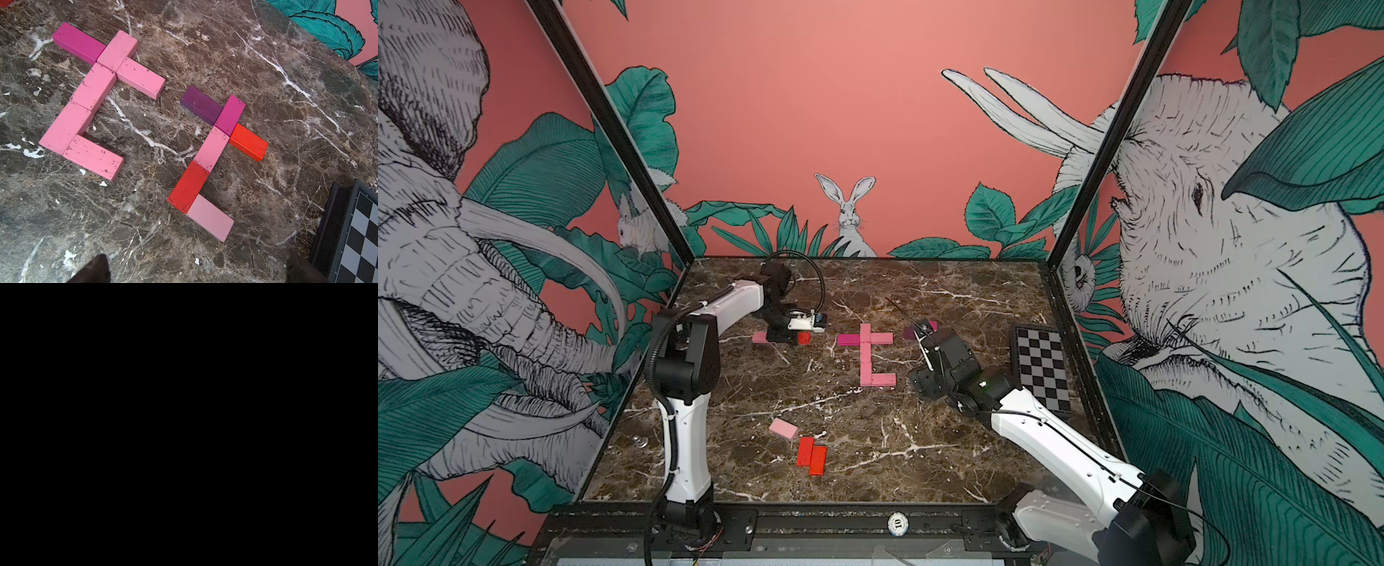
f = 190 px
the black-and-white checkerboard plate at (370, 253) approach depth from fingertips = 125 mm.
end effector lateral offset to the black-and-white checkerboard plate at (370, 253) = 252 mm right.
